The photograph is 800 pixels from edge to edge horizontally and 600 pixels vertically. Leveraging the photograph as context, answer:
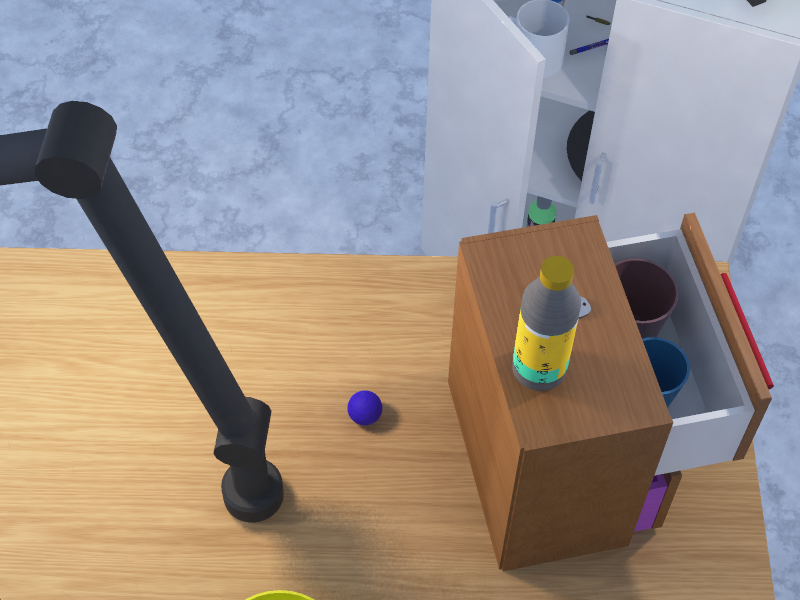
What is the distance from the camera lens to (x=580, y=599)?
5.250 feet

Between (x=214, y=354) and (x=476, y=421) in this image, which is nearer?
(x=214, y=354)

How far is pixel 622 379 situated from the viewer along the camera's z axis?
1414mm

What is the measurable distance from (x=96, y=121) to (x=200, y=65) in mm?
2086

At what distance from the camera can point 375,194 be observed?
298.0 centimetres

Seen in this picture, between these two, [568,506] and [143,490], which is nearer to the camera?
[568,506]

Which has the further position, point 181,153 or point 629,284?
point 181,153

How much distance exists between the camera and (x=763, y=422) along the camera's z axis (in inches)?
105.75

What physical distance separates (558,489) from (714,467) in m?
0.32

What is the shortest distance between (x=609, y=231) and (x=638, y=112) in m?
0.34

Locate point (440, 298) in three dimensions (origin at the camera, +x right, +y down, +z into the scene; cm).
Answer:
(5.3, -0.2, 182.6)

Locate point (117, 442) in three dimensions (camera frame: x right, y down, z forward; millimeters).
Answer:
(-343, 173, 1704)

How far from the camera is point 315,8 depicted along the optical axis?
3281mm

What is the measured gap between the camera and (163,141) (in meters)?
3.05

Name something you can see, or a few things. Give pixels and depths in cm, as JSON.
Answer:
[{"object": "bottle", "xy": [547, 326], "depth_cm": 130.7}]

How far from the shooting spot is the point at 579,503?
1.50m

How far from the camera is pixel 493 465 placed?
5.040 feet

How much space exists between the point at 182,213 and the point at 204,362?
1.60 metres
